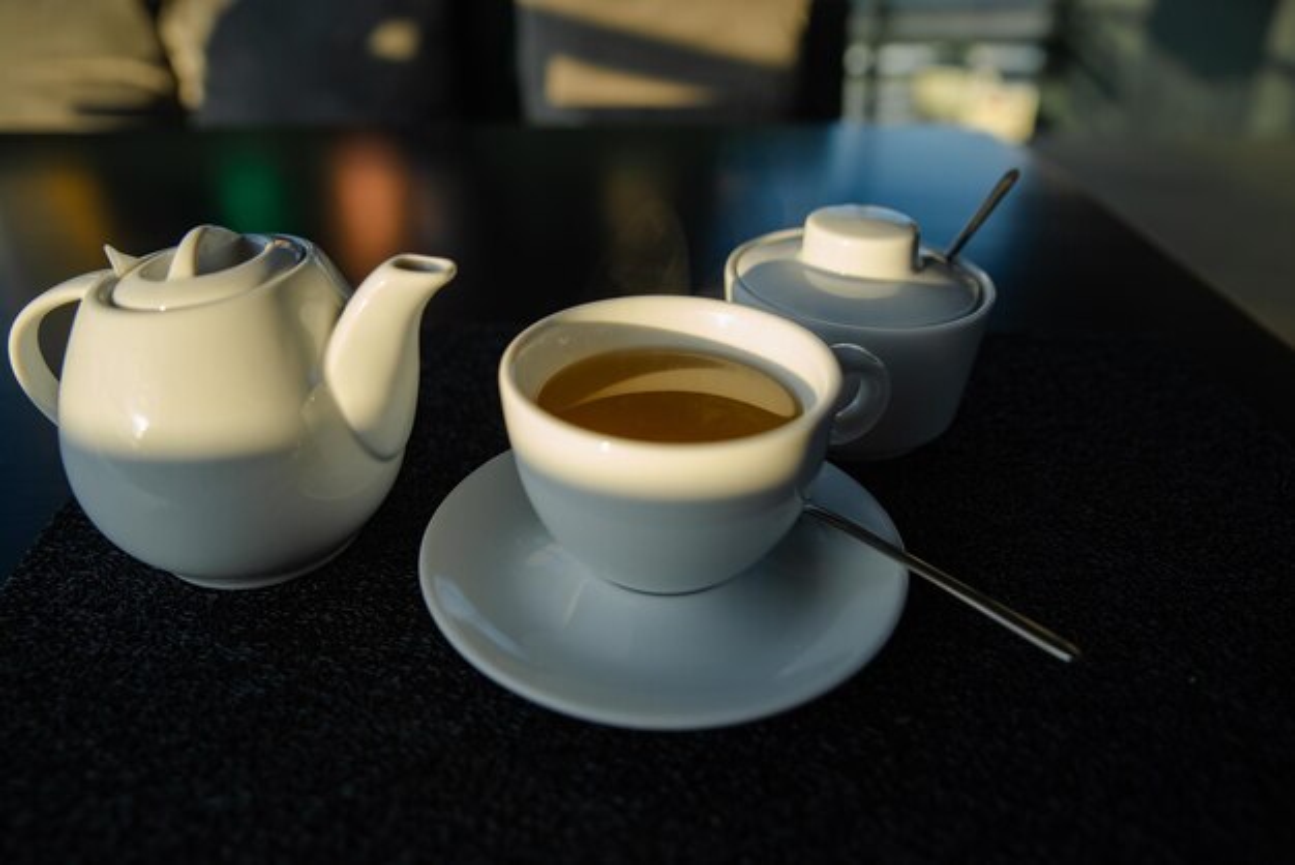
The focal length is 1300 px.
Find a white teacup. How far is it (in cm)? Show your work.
Location: (677, 483)
Edge pixels: (520, 466), (884, 404)
Size in pixels = sqrt((884 - 520)^2 + (466 - 404)^2) = 369 px
Physical size: about 10.8 cm
Depth = focal length * physical size / size in pixels = 1300 * 10.8 / 369 = 38.0 cm
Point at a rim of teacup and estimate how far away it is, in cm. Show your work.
Location: (681, 460)
Edge pixels: (507, 414), (834, 402)
Size in pixels = sqrt((834 - 507)^2 + (414 - 402)^2) = 327 px
Physical size: about 9.2 cm
Depth = focal length * physical size / size in pixels = 1300 * 9.2 / 327 = 36.6 cm
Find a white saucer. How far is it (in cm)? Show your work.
Location: (658, 634)
Edge pixels: (423, 592), (894, 625)
Size in pixels = sqrt((894 - 423)^2 + (625 - 592)^2) = 472 px
Physical size: about 14.3 cm
Depth = focal length * physical size / size in pixels = 1300 * 14.3 / 472 = 39.4 cm
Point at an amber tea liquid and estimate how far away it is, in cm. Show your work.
Location: (669, 396)
Edge pixels: (540, 390), (799, 404)
Size in pixels = sqrt((799 - 540)^2 + (404 - 390)^2) = 259 px
Physical size: about 8.5 cm
Depth = focal length * physical size / size in pixels = 1300 * 8.5 / 259 = 42.7 cm
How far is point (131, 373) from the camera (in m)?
0.377
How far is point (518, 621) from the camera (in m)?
0.391
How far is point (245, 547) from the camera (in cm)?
39.9
